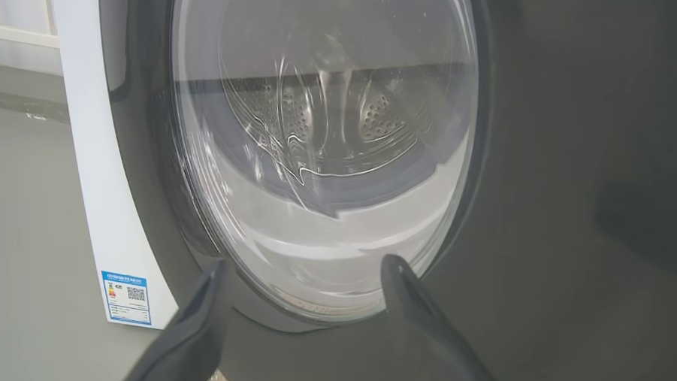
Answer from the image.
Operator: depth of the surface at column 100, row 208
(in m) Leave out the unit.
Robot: 0.456
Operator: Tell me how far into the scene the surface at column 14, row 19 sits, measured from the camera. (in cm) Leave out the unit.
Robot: 108.6
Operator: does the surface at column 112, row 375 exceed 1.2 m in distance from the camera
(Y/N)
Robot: N
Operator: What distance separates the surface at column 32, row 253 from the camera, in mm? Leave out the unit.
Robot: 659
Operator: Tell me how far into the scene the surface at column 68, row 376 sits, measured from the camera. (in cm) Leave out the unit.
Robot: 48.8
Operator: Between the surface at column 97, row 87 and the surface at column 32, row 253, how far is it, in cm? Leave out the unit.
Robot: 47.7
